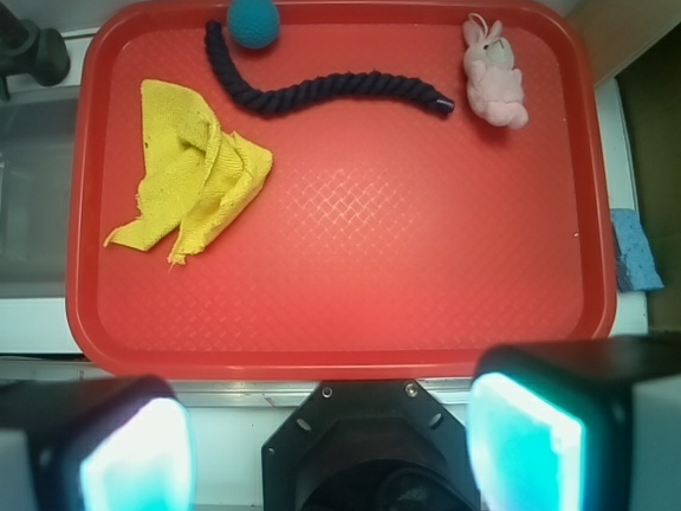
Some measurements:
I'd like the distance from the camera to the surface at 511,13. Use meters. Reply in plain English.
The surface at 511,13 appears at a camera distance of 0.321 m.

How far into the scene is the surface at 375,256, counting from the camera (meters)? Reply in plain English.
The camera sees the surface at 375,256 at a depth of 0.301 m.

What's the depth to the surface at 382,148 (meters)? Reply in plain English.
From the viewpoint of this photo, the surface at 382,148 is 0.312 m away.

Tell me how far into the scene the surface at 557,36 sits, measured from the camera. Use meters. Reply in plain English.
Relative to the camera, the surface at 557,36 sits at a depth of 0.321 m.

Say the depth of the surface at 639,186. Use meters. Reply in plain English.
The image puts the surface at 639,186 at a depth of 0.322 m.

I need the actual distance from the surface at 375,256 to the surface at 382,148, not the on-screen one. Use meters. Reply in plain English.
In the real scene, the surface at 375,256 and the surface at 382,148 are separated by 0.086 m, point to point.

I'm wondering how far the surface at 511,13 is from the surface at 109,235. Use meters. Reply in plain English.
The surface at 511,13 lies at a distance from the surface at 109,235 of about 0.376 m.

